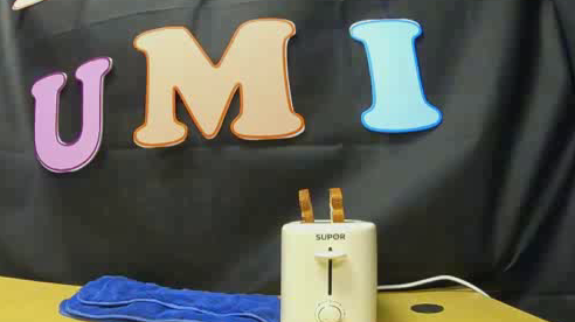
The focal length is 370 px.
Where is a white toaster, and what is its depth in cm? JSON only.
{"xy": [328, 251], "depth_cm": 44.1}
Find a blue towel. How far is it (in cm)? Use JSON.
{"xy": [235, 317], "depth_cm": 47.8}
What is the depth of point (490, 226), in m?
0.65
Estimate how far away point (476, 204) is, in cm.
65.4
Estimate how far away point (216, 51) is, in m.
0.80
